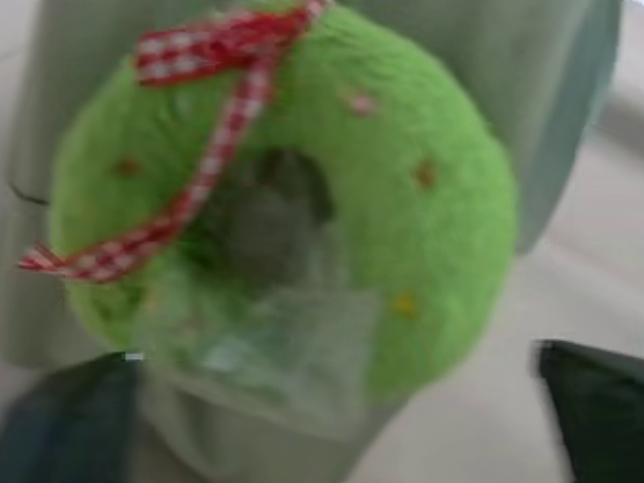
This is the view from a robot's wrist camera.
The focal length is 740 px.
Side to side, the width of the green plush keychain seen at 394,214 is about 65 millimeters.
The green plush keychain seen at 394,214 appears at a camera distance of 101 millimeters.
